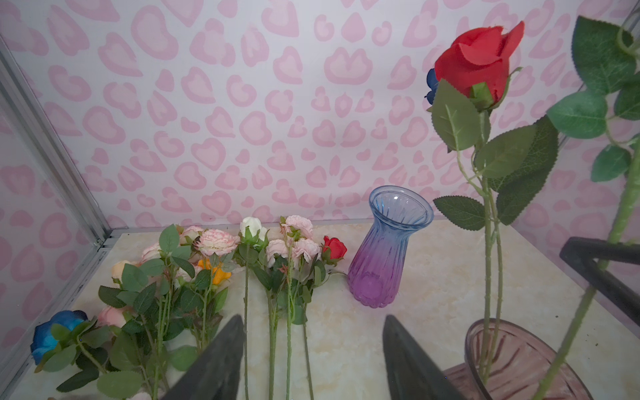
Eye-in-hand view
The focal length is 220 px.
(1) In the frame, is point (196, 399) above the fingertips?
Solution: No.
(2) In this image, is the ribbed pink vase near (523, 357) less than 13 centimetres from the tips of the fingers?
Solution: No.
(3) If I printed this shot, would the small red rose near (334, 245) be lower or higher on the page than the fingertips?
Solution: Higher.
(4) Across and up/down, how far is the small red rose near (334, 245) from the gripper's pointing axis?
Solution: 5.8 centimetres right, then 23.1 centimetres down.
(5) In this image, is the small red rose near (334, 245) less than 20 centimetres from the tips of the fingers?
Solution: No.
